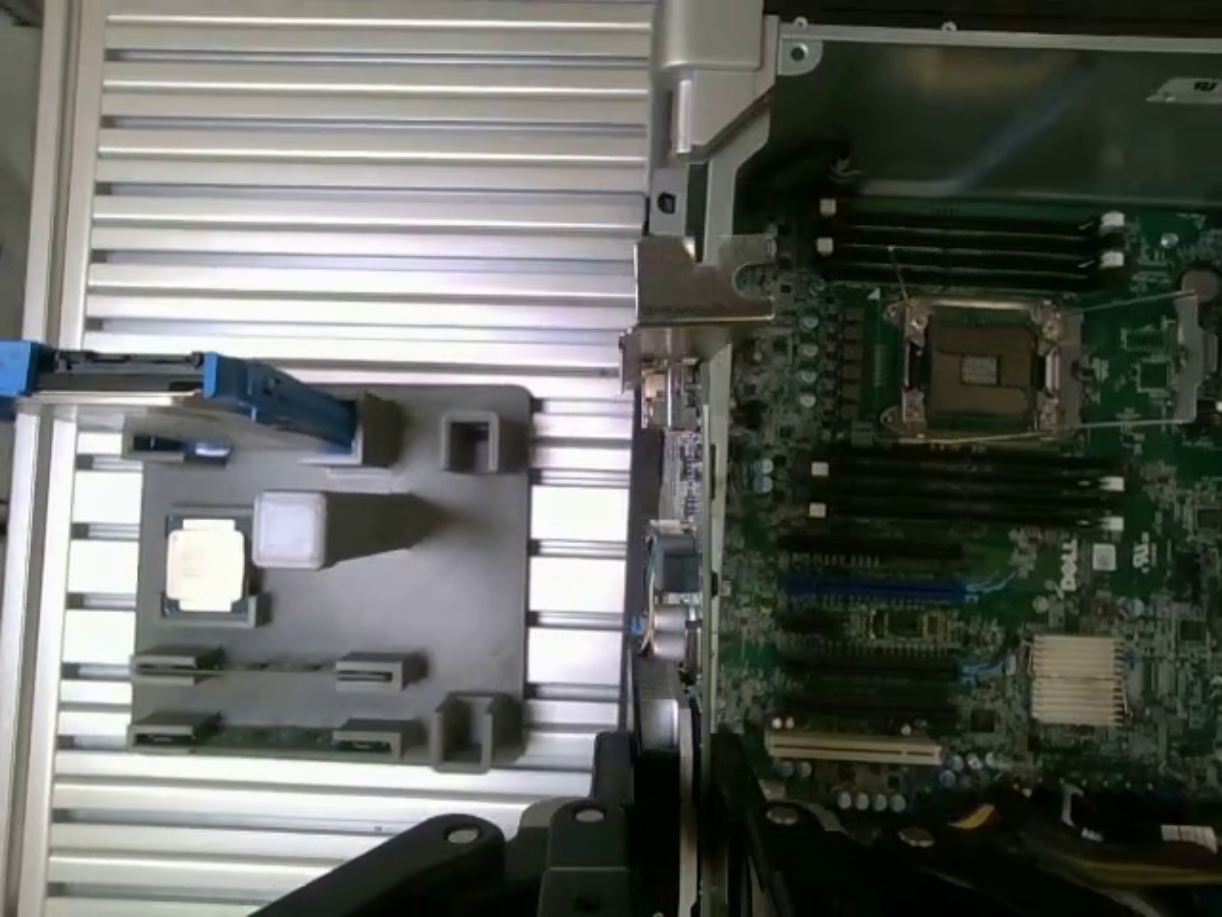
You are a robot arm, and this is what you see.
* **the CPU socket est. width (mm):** 87
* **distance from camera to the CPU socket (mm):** 393
